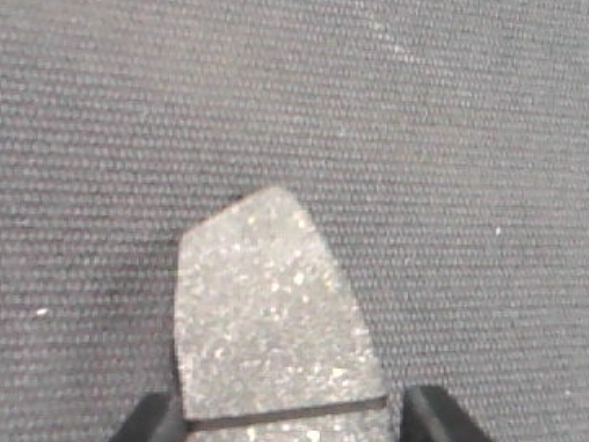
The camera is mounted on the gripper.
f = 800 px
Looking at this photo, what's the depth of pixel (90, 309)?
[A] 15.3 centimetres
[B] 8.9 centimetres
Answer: A
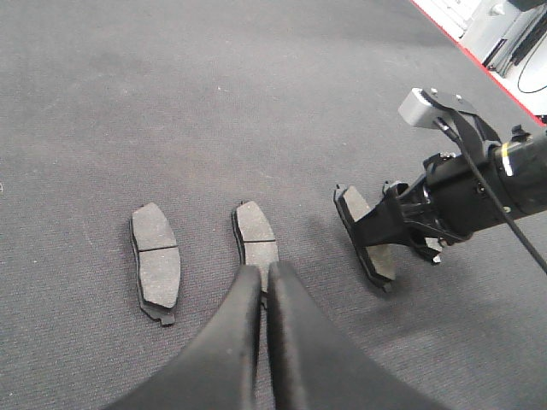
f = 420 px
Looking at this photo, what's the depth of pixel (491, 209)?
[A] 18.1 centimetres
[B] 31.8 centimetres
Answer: B
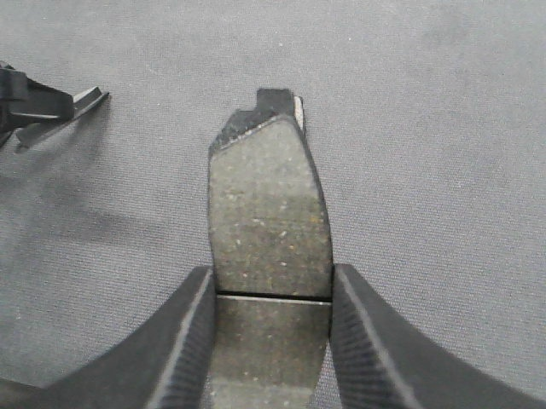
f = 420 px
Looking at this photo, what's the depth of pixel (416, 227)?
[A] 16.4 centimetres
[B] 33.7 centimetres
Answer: B
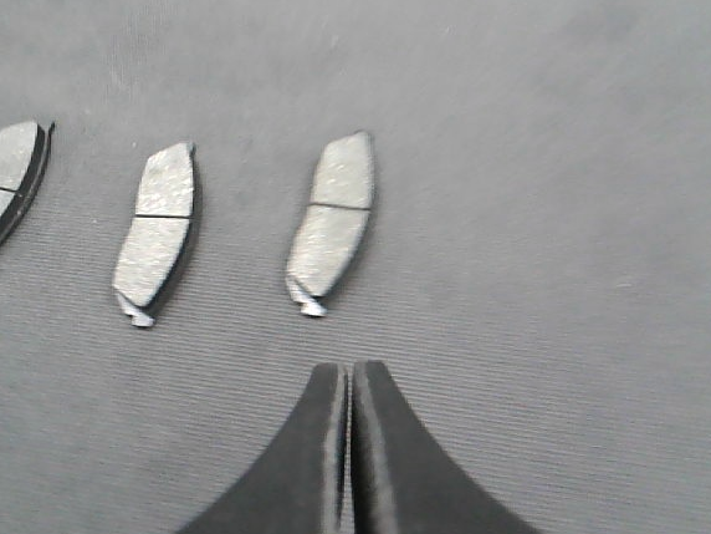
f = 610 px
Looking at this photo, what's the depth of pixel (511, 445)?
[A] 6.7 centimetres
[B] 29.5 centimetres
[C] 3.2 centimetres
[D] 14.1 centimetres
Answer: B
